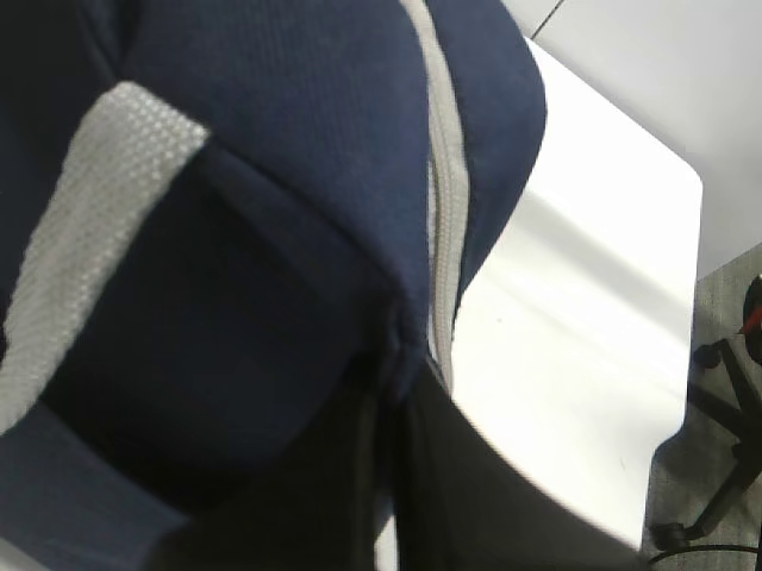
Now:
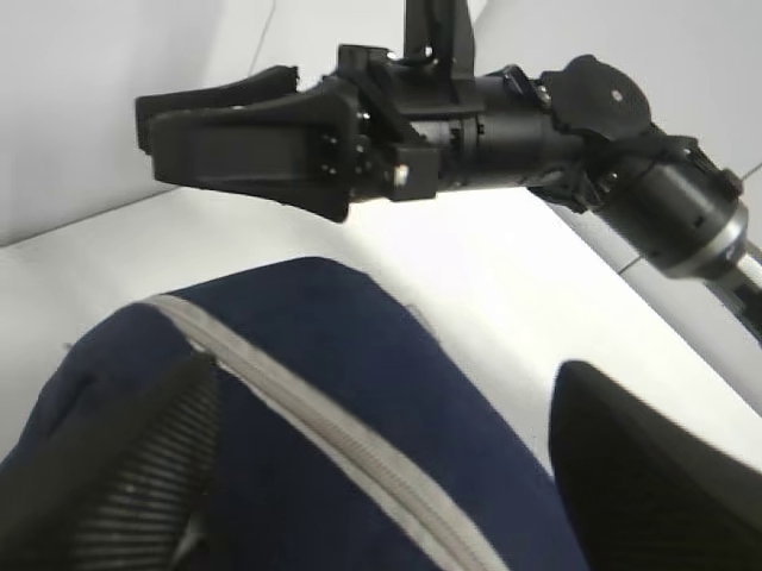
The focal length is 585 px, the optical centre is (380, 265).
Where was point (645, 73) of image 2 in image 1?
out of view
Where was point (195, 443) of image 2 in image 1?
on the gripper
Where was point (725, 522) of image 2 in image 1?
on the gripper
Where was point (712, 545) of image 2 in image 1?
on the gripper
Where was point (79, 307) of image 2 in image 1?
out of view
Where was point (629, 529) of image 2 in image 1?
on the gripper
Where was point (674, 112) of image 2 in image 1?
out of view
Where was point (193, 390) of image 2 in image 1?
on the gripper
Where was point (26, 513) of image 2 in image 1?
on the gripper
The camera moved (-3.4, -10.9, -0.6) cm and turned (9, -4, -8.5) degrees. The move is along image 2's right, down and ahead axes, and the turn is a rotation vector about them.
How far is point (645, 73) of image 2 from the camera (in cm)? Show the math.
Match in image 1: out of view, so can't triangulate
Depth ~ 62.2 cm
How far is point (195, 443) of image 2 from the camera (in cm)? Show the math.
Match in image 1: it moves with the camera, so can't triangulate
Depth ~ 10.7 cm
